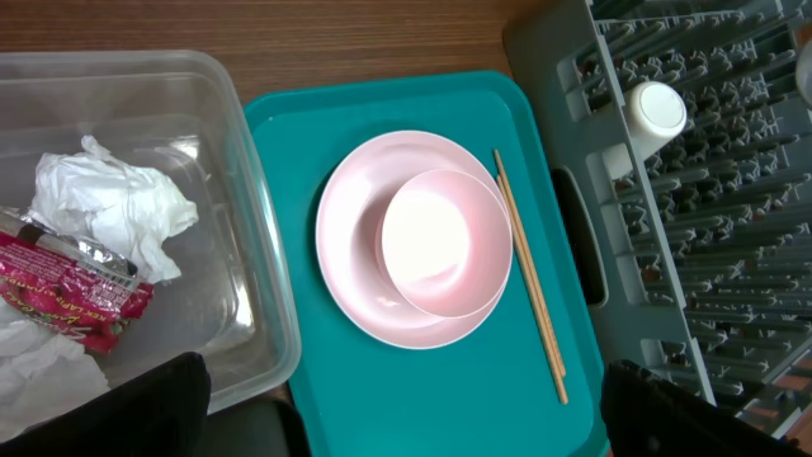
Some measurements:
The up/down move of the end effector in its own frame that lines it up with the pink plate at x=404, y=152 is 3cm down.
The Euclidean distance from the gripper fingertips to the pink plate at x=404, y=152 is 29cm.
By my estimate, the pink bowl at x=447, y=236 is 38cm from the camera.
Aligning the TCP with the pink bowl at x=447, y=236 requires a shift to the right.
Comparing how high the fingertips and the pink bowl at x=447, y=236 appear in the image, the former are lower.
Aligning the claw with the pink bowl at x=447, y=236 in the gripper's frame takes 4cm right and 10cm down.
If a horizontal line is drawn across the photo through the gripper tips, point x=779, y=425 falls below it.
